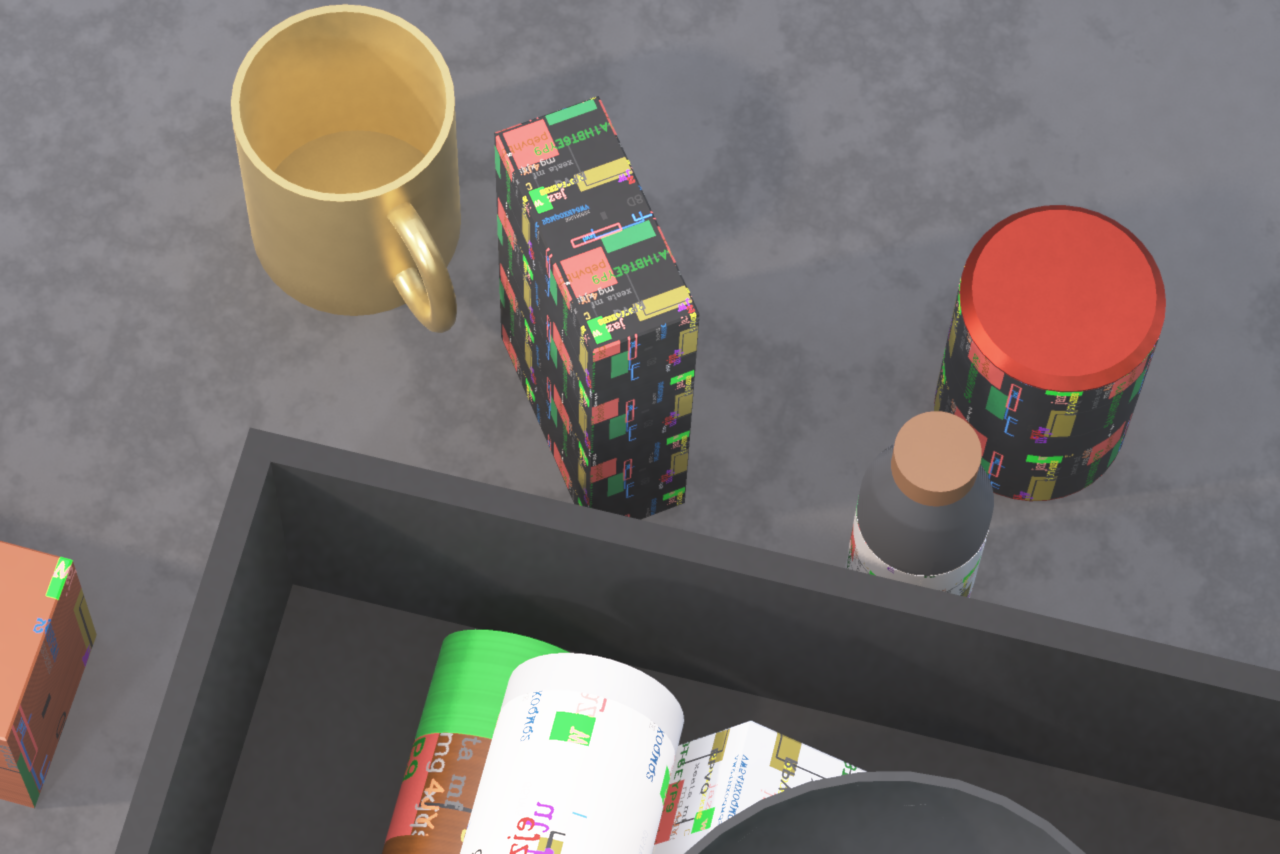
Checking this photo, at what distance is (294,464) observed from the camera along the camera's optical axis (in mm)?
1300

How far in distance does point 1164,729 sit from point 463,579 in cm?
25.6

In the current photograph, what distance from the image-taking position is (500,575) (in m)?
1.34

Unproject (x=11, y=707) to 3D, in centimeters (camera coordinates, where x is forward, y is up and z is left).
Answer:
(130.7, -9.7, 21.8)

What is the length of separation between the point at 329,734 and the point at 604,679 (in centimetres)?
15.2

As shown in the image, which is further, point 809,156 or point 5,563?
point 809,156

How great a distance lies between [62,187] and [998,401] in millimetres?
384

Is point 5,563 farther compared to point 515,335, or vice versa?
point 515,335

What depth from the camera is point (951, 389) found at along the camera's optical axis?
139.2 cm

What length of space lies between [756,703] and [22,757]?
26.9cm

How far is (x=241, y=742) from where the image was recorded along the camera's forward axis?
1376 mm

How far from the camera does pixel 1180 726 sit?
4.317 ft

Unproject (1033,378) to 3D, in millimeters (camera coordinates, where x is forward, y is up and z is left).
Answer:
(1332, 17, -139)

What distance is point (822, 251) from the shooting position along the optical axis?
1.47m

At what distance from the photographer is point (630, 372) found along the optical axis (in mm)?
1293

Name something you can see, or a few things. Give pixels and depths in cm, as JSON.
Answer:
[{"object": "box", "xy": [595, 312], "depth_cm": 127.1}, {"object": "bottle", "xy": [924, 507], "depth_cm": 129.6}]

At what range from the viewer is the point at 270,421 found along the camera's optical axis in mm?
1437

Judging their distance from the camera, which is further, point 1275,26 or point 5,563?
point 1275,26
